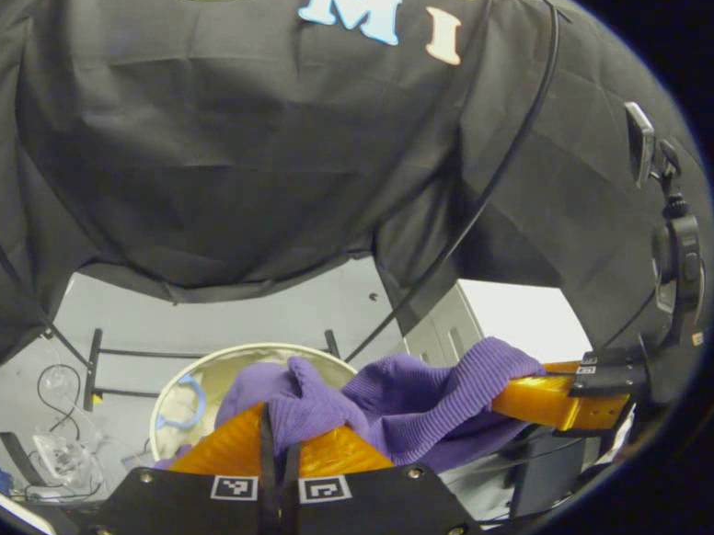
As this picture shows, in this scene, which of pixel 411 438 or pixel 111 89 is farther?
pixel 111 89

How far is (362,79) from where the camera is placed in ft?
2.279

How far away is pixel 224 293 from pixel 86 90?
38.99 inches

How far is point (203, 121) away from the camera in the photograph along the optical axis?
634mm

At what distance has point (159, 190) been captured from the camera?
28.10 inches

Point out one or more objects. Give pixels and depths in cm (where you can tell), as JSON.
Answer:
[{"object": "blue hanger", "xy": [189, 400]}, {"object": "round cream laundry hamper", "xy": [245, 356]}, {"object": "purple knit garment", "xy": [383, 395], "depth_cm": 20.0}]

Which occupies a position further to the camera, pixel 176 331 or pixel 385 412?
pixel 176 331

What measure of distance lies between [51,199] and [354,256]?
1.296 m

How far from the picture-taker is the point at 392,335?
130.7cm

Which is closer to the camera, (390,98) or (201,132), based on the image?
(201,132)

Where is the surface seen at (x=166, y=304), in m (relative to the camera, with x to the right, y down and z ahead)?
(-0.703, 0.169, 0.920)

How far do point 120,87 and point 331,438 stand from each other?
95.6 cm

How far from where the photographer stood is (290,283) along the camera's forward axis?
1.218 meters

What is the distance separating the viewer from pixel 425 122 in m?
0.864

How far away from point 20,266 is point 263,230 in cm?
87.1

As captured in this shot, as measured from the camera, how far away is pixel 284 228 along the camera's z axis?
38.98 inches

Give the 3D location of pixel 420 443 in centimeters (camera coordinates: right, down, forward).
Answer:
(4.7, 11.5, 14.2)

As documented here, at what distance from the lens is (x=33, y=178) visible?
429mm
